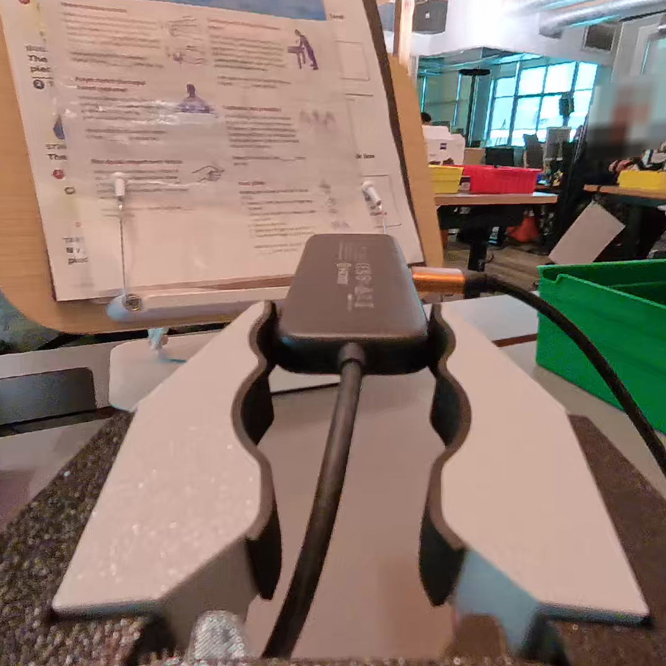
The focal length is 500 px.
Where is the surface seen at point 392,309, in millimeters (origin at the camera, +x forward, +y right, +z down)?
(133, 16, -6)

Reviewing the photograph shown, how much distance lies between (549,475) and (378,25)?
0.493 m

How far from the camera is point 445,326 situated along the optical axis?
0.121 meters

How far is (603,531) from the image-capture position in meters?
0.069

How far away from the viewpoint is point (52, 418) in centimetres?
40.2

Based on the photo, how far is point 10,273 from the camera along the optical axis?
1.067 ft

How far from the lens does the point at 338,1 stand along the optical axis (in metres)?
0.459

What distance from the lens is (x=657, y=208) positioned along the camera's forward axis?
3.279 metres

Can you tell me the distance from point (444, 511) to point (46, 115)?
38.4 cm

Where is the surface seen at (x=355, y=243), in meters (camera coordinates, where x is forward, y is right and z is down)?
(0.190, 0.009, -0.033)

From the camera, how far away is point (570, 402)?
44.1 centimetres

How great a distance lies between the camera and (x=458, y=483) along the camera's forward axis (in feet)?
0.254

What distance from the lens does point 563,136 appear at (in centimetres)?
489.8

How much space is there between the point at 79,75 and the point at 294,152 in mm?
155

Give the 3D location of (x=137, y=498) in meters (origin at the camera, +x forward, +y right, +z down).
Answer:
(0.076, -0.030, 0.026)
